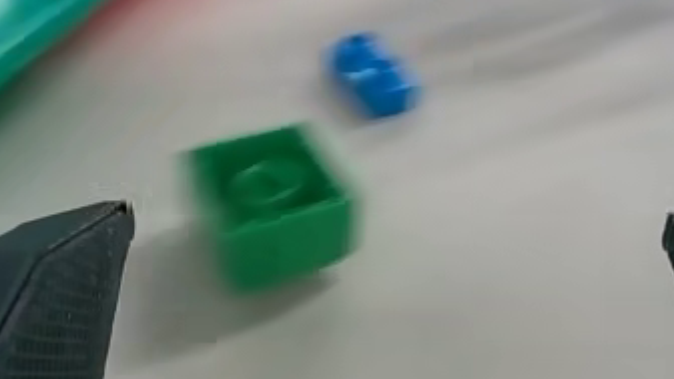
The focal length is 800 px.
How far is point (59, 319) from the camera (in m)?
0.077
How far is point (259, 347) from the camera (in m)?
0.170
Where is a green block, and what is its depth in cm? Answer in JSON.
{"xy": [275, 207], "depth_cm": 18.3}
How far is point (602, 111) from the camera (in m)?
0.240
